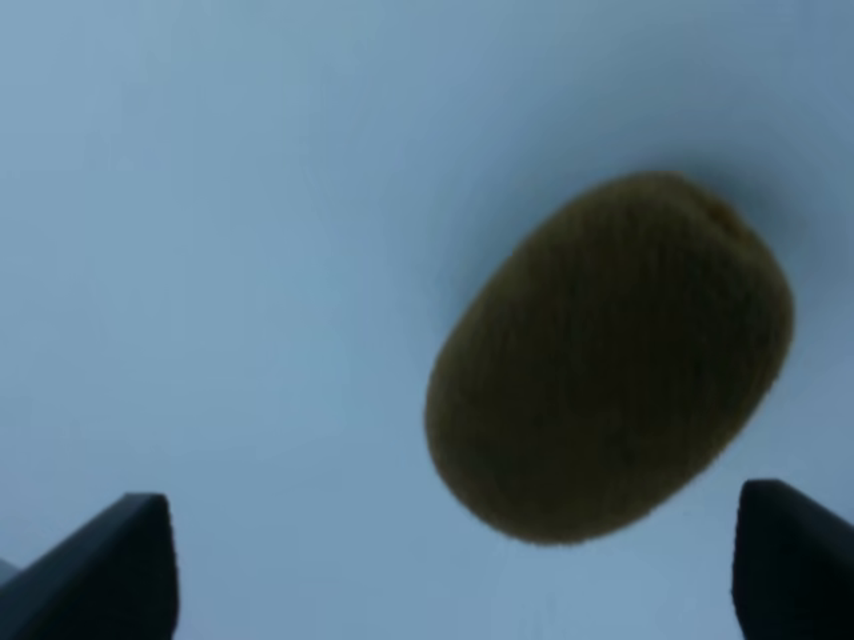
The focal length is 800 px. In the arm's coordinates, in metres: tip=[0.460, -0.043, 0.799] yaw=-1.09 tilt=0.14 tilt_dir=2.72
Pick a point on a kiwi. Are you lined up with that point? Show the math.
Kiwi: pixel (611, 356)
Where the gripper would land: (468, 407)
Error right in the picture ≈ 0.026 m
Error up in the picture ≈ 0.013 m
Picture right, in the arm's axes = (cos(yaw), sin(yaw)) = (cos(-1.09), sin(-1.09)) = (0.462, -0.887)
Picture up, in the arm's axes = (-sin(yaw), cos(yaw)) = (0.887, 0.462)
Move = error right · picture right + error up · picture up = 0.026 · (0.462, -0.887) + 0.013 · (0.887, 0.462) = (0.024, -0.017) m
Target = tip + move = (0.460, -0.043) + (0.024, -0.017) = (0.484, -0.060) m
Distance to move = √(0.024² + (-0.017)²) = 0.029 m
Lined up (within 0.02 m)? 0.029 ≥ 0.02, so no
